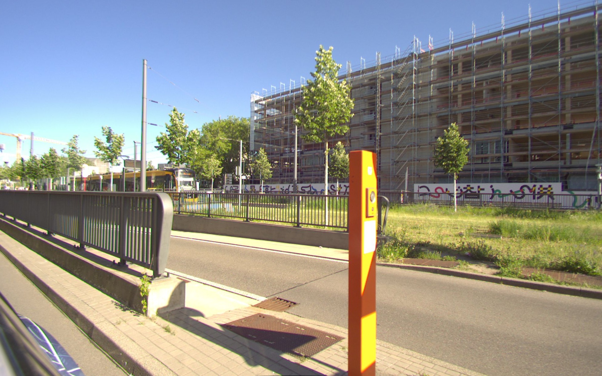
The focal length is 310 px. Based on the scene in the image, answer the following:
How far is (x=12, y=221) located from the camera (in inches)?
405

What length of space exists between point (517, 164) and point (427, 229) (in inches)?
1278

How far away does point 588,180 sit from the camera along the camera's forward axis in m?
32.3

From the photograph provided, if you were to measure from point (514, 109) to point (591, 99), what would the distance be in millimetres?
6962

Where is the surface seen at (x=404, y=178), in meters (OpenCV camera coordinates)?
(15.74, -1.17, 45.30)

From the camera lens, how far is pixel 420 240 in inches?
348

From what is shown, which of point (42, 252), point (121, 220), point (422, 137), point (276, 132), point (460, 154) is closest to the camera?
point (121, 220)

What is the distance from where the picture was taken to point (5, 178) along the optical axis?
2484 inches

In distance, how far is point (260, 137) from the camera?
6815 cm

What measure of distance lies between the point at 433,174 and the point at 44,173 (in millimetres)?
54532

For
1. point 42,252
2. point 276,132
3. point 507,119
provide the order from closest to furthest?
point 42,252 < point 507,119 < point 276,132

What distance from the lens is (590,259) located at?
540cm

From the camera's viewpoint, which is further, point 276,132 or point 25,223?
point 276,132

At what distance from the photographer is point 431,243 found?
857 cm

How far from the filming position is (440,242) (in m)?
9.17

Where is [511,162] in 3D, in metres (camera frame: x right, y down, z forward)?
(25.78, -2.85, 37.48)

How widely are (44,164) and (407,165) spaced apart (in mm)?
46196

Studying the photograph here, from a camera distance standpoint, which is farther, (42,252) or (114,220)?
(42,252)

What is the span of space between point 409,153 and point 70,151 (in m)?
40.8

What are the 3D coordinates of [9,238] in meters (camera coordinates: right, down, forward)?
(-8.50, 1.48, 9.27)

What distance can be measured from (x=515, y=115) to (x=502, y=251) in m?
43.0

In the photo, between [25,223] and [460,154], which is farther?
[460,154]

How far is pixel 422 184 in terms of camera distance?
1715 inches
